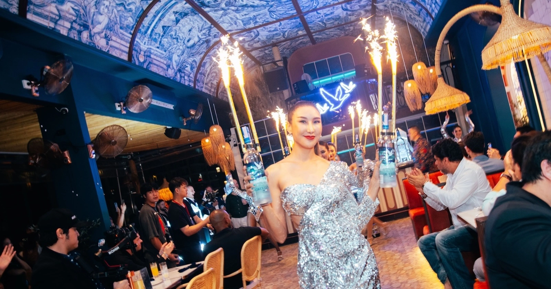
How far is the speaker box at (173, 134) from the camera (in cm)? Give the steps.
Endpoints: (164, 133), (181, 133)
Physical size ≈ 35.5 cm
Size in pixels = 181 - 164 = 17 px
Focal length ≈ 420 px
Distance from the camera = focal length × physical size / size in pixels = 420 × 35.5 / 17 = 877.1 cm
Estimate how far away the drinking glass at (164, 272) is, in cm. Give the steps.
Endpoints: (162, 262), (166, 280)
Physical size ≈ 17.7 cm
Size in pixels = √((166 - 162)² + (280 - 262)²) = 18 px
Distance from the camera = focal length × physical size / size in pixels = 420 × 17.7 / 18 = 413.0 cm
